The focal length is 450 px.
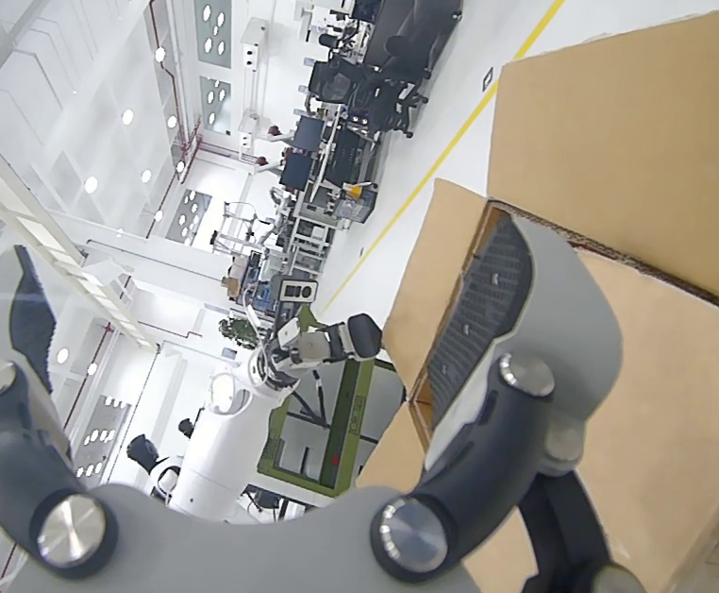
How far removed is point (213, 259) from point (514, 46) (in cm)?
516.6

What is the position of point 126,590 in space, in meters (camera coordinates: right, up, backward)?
(-0.028, -0.036, -0.053)

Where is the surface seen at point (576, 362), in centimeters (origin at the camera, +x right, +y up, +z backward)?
(3.7, -1.1, -8.6)

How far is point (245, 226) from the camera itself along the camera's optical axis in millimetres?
6568

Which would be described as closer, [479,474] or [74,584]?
[74,584]

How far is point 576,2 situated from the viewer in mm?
2006

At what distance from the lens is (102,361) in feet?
22.73

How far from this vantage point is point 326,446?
208.4cm

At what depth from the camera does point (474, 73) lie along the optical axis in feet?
10.04

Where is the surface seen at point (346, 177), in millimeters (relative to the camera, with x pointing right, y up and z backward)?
(-139, 1298, -4906)

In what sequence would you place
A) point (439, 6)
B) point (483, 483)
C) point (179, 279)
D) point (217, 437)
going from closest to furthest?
point (483, 483) → point (217, 437) → point (439, 6) → point (179, 279)

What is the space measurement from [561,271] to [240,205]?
6851 mm

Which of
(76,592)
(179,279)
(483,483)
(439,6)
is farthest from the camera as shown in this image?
(179,279)

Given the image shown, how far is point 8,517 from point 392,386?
2286mm

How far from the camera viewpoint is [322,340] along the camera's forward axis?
0.60 metres

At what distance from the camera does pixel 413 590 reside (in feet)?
0.20

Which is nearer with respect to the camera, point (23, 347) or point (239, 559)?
point (239, 559)

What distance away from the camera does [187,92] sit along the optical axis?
6.15m

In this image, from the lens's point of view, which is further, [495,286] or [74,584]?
[495,286]

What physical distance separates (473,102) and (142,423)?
633.6cm

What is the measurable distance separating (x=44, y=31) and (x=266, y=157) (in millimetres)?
3312

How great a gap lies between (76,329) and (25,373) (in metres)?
7.92

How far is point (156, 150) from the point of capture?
20.964ft
